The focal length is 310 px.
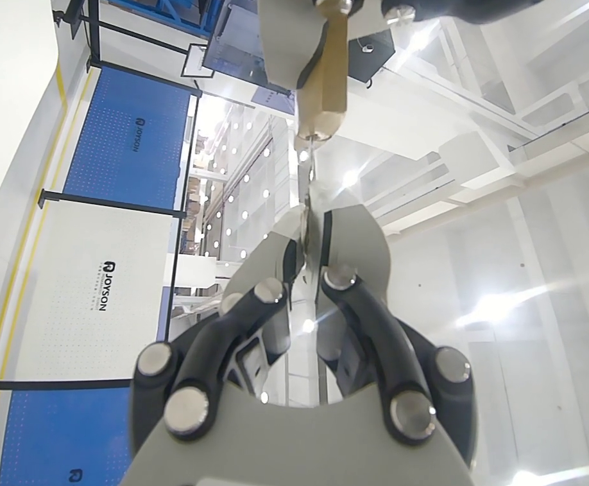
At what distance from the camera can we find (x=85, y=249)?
7.974 ft

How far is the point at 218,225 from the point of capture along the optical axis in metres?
8.186

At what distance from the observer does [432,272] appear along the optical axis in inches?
201.78

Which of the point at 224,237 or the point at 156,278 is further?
the point at 224,237

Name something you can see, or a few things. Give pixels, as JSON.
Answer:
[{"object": "screwdriver handle", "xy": [326, 84]}, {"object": "keyhole", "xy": [316, 133]}, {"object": "key", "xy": [306, 214]}]

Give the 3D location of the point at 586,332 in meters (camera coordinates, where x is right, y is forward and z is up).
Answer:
(3.306, 3.448, -1.024)

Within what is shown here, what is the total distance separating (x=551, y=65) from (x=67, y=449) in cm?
610.6

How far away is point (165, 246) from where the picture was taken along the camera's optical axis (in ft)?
8.763

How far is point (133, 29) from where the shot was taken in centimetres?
226.7

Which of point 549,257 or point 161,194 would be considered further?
point 549,257

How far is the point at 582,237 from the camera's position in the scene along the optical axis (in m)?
3.422

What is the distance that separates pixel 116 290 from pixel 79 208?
2.431ft

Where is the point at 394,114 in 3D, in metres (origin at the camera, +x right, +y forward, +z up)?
(1.161, 3.297, 1.443)

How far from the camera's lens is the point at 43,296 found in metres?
2.293

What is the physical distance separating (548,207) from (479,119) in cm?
141.8

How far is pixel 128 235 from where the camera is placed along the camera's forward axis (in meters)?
2.558

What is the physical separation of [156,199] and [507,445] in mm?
5273

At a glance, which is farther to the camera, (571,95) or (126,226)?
(571,95)
